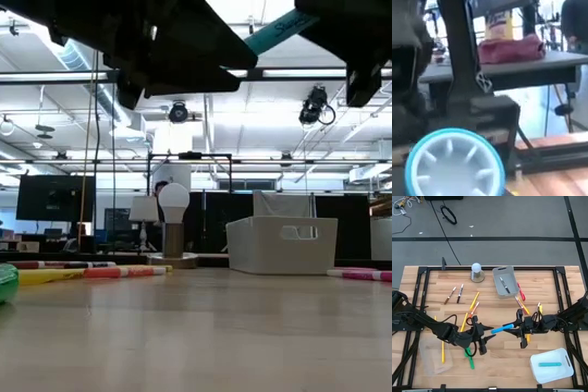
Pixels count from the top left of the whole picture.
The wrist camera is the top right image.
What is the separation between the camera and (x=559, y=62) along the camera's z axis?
38.55 inches

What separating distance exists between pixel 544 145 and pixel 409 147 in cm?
54.4

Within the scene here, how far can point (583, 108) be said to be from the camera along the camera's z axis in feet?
12.040

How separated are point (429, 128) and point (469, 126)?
0.026 meters

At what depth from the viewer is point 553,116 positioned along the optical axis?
54.47 inches

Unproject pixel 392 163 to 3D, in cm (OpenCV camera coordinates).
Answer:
(-6.3, 4.3, 21.4)

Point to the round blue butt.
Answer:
(455, 177)

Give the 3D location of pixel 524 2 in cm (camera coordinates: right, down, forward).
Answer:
(7.6, -23.5, 92.2)

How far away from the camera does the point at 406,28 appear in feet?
0.672

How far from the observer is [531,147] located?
2.296 ft

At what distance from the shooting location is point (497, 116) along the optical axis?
0.247 meters

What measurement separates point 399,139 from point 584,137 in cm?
61.6

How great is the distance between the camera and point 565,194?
0.557 meters

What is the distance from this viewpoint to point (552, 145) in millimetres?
716

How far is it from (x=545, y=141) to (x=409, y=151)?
573 mm
